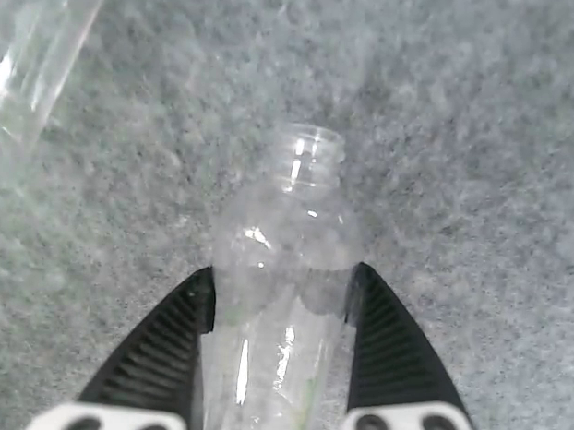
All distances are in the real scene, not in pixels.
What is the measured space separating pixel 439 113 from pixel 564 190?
0.04m

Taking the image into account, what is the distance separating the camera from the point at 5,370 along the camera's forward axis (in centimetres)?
18.1

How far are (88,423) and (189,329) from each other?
0.03m

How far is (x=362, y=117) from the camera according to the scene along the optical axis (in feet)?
0.39

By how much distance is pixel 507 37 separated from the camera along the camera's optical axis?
10.6cm

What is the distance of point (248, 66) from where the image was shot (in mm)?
117

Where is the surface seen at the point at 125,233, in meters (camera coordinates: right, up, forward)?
(-0.055, -0.007, 0.145)

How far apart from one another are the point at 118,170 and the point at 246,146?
4.3 centimetres

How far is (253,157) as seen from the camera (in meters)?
0.13

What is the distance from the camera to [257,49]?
0.374 ft

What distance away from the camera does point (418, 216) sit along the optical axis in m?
0.13

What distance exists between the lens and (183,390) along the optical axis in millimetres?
88

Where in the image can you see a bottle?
[285,224]

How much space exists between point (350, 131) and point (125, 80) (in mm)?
67

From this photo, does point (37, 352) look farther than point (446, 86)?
Yes

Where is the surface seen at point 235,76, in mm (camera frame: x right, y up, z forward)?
(-14, 39, 118)
